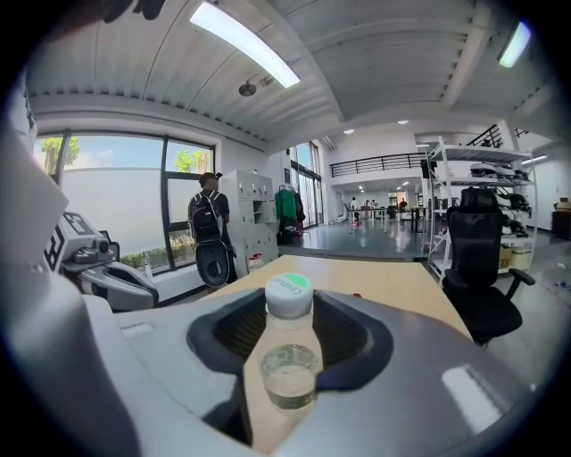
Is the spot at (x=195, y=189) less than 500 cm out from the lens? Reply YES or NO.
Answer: YES.
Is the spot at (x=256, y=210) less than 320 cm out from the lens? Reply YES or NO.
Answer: YES.
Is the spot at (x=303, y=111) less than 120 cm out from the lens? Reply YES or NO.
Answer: NO.
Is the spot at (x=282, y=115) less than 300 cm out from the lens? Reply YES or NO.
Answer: YES.
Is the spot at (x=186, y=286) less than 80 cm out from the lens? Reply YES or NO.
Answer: NO.
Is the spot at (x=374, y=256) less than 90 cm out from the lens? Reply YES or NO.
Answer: NO.
